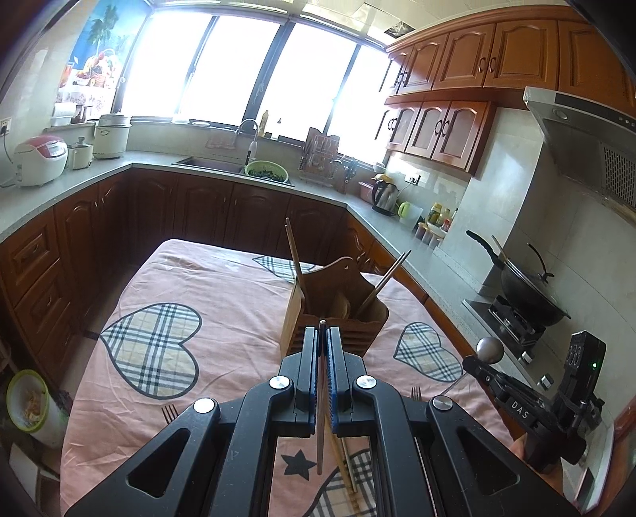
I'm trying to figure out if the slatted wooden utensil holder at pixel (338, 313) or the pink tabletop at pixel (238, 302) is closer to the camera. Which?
The slatted wooden utensil holder
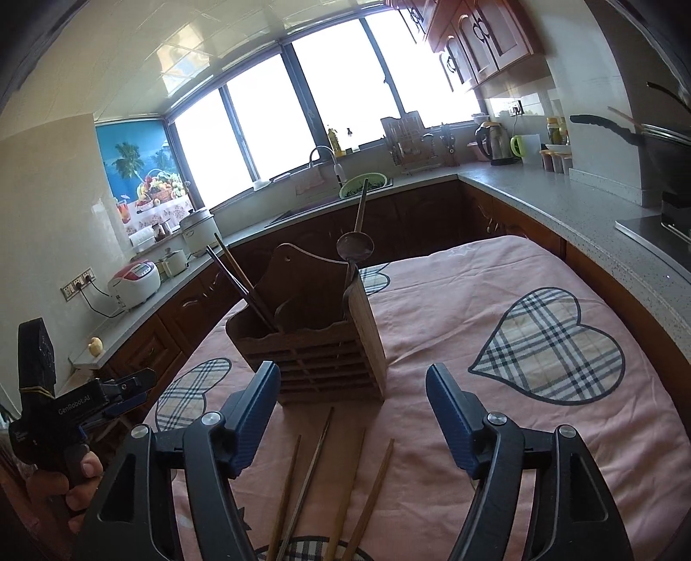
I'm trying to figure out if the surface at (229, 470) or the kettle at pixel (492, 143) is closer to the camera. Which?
The surface at (229, 470)
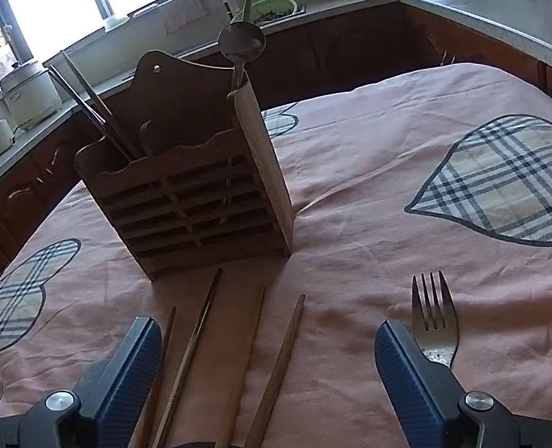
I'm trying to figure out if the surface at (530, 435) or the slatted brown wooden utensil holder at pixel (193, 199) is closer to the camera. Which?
The surface at (530, 435)
